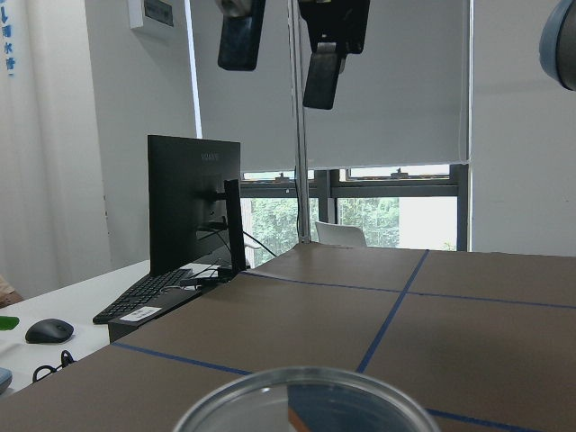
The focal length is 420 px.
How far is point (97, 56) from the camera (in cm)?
207.9
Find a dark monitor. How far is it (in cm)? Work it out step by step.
Position in the image: (193, 173)
Edge pixels: (195, 139), (197, 258)
Size in the image = sqrt((197 - 195)**2 + (258 - 139)**2) = 119 px
Real size ~ 31.1 cm
Depth = focal length * real size / size in the image = 420 * 31.1 / 119 = 109.8 cm
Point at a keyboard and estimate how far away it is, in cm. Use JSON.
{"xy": [147, 290], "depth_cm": 121.9}
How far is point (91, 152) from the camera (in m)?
2.111
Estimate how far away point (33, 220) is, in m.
2.201
